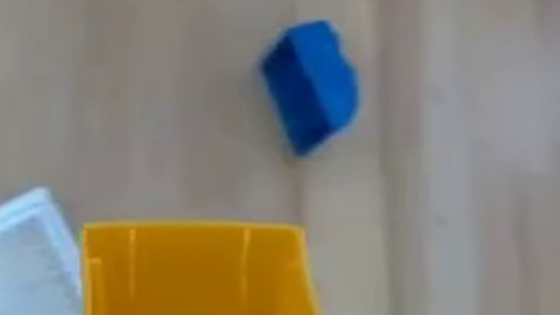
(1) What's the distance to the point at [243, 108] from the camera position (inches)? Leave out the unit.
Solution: 12.3
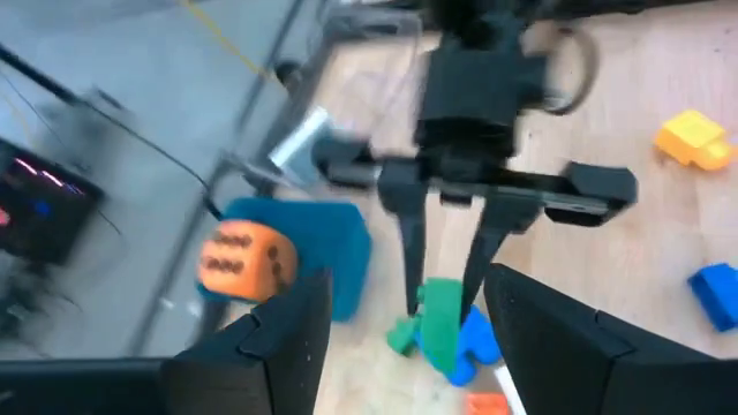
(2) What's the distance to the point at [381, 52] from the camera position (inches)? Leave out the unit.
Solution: 23.3
